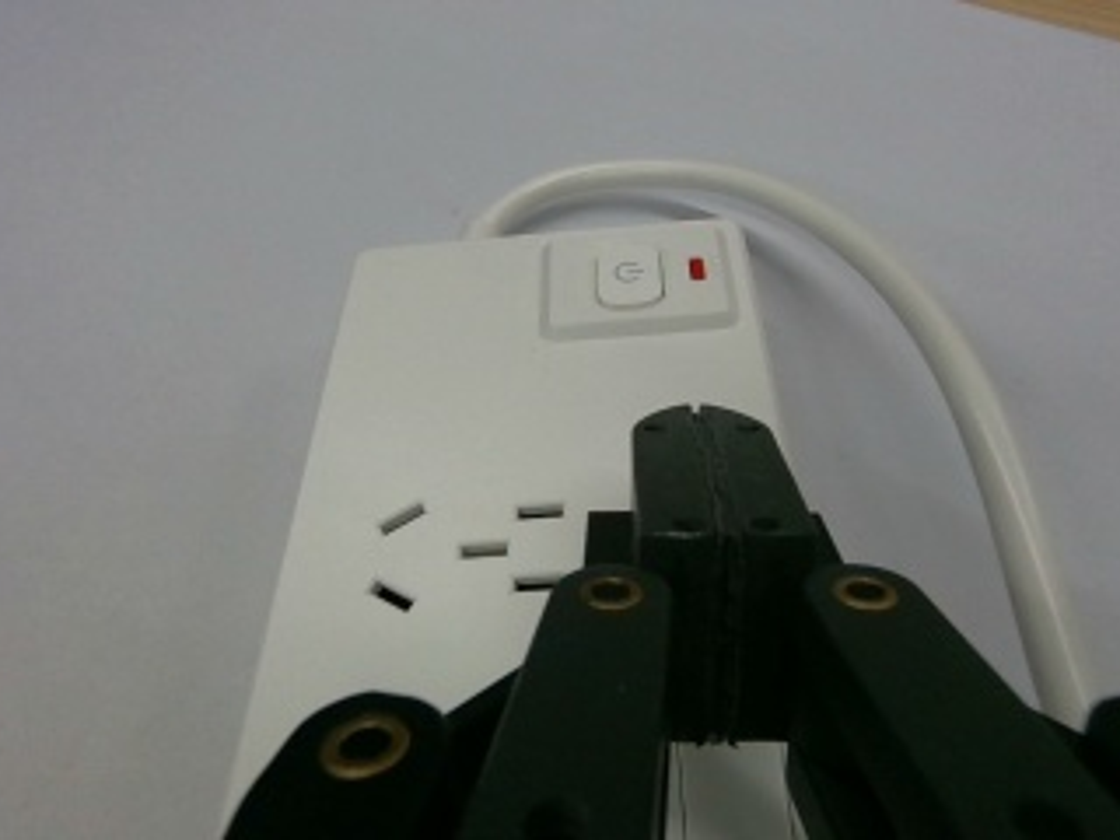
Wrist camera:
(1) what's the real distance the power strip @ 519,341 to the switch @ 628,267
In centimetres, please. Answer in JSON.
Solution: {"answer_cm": 2.7}
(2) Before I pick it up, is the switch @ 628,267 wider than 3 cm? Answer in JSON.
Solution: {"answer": false}
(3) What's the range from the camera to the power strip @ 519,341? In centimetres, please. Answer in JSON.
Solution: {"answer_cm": 14.8}
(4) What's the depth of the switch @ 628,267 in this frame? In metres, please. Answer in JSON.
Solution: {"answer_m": 0.155}
